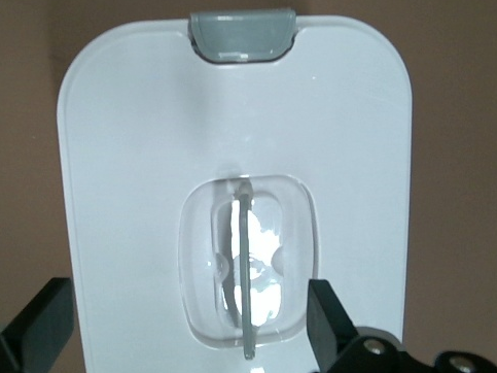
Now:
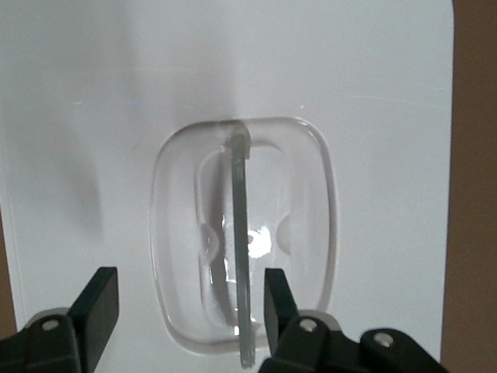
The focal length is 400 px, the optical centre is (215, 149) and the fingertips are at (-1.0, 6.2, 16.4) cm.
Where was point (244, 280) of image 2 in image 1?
[246, 294]
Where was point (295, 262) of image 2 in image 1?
[287, 281]
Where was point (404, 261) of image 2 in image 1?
[371, 278]
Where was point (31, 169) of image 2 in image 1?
[93, 216]
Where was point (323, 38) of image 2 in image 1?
[308, 116]
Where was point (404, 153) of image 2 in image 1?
[371, 198]
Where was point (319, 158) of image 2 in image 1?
[305, 203]
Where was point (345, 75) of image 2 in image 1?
[325, 143]
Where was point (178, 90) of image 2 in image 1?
[199, 157]
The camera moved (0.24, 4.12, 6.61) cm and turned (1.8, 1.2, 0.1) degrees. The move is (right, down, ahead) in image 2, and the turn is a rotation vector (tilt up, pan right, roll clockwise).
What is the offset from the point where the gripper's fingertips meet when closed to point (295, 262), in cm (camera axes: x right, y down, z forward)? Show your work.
In image 1: (287, 281)
Lens distortion: small
Without the rotation = (287, 281) rotated by (-1.8, -1.2, -0.1) degrees = (279, 294)
Parallax in y = 294 - 262 = 32 px
Pixels from centre = 294 - 149 = 145 px
Depth = (focal length · move down - pixels from centre · move ahead) / parallax = (400 · 4.12 - 145 · 6.61) / 32 = (1648 - 958.45) / 32 = 689.55 / 32 = 21.5 cm
Right of the camera = (x - centre x) · depth / focal length = (295 - 215) · 21.5 / 400 = 4.3 cm
Down from the camera = (y - centre y) · depth / focal length = (262 - 149) · 21.5 / 400 = 6.1 cm
Offset = (right, down, depth) - fingertips = (4.3, 6.1, 21.5) - (-1.0, 6.2, 16.4) = (5.3, -0.1, 5.1) cm
Between the fingers? no
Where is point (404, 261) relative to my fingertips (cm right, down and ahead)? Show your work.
In image 1: (371, 278)
Lens distortion: small
Without the rotation = (371, 278) rotated by (-1.8, -1.2, -0.1) degrees = (363, 291)
Parallax in x = 363 - 404 = -41 px
Pixels from centre = 363 - 215 = 148 px
Depth = (focal length · move right - pixels from centre · move ahead) / parallax = (400 · 0.24 - 148 · 6.61) / (-41) = (96 - 978.28) / (-41) = -882.28 / (-41) = 21.5 cm
Right of the camera = (x - centre x) · depth / focal length = (404 - 215) · 21.5 / 400 = 10.2 cm
Down from the camera = (y - centre y) · depth / focal length = (261 - 149) · 21.5 / 400 = 6.0 cm
Offset = (right, down, depth) - fingertips = (10.2, 6.0, 21.5) - (-1.0, 6.2, 16.4) = (11.2, -0.2, 5.1) cm
Between the fingers? no
